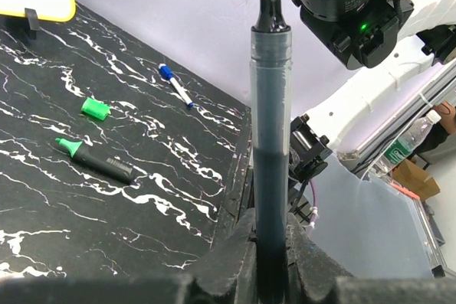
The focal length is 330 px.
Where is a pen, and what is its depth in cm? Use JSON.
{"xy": [165, 73], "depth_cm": 63.5}
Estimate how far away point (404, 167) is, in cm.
269.1
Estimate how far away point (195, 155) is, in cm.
54.8
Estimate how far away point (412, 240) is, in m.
0.820
